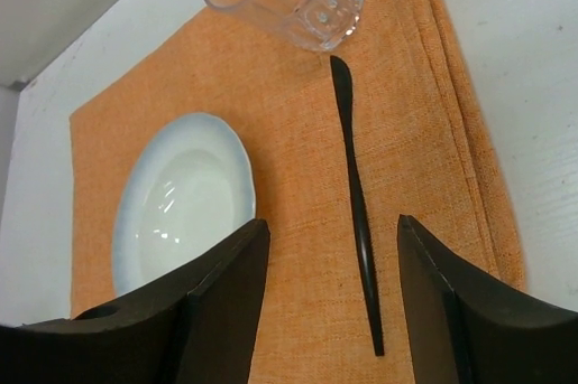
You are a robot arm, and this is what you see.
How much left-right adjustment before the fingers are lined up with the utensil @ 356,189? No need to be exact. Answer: Right by 1 cm.
